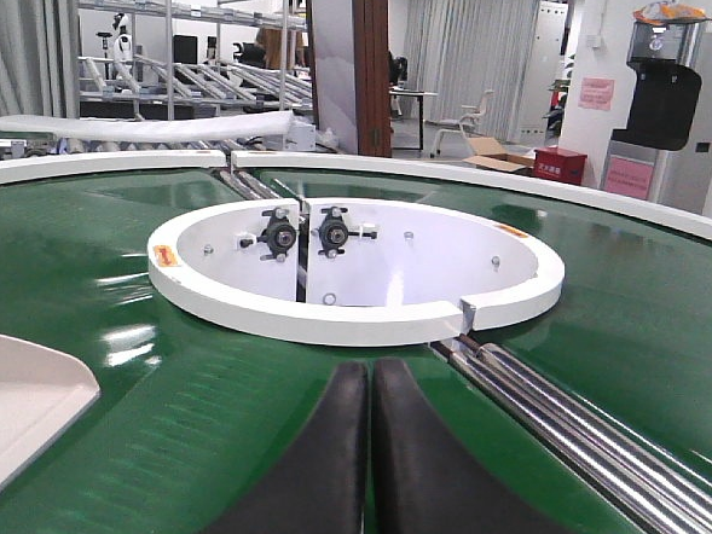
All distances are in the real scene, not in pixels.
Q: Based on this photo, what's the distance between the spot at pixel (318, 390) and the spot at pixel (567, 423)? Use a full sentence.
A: The vector from the spot at pixel (318, 390) to the spot at pixel (567, 423) has a length of 24.3 cm.
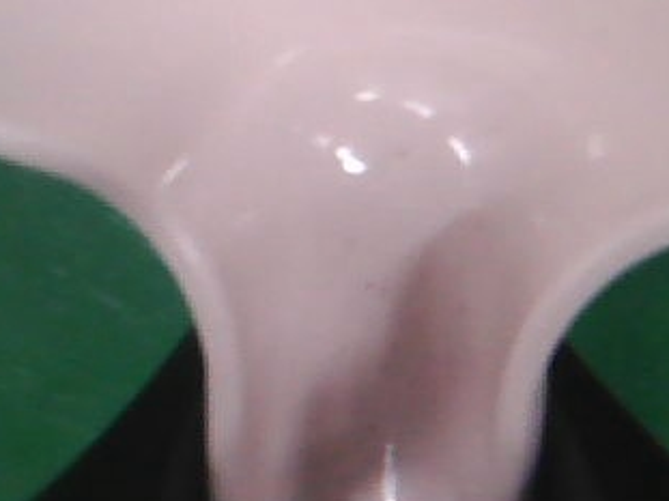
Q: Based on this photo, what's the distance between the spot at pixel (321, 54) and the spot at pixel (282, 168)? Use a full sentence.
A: The vector from the spot at pixel (321, 54) to the spot at pixel (282, 168) has a length of 1.4 cm.
